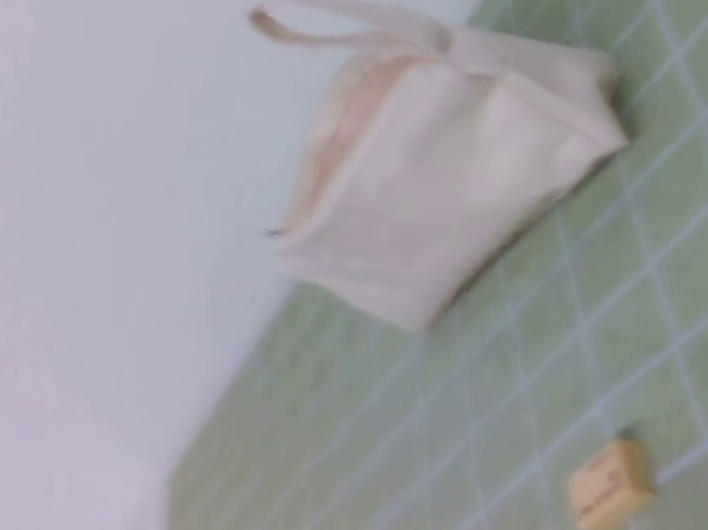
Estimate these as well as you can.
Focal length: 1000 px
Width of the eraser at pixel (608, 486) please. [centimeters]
3 centimeters.
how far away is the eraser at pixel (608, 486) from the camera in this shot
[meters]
0.38 meters.
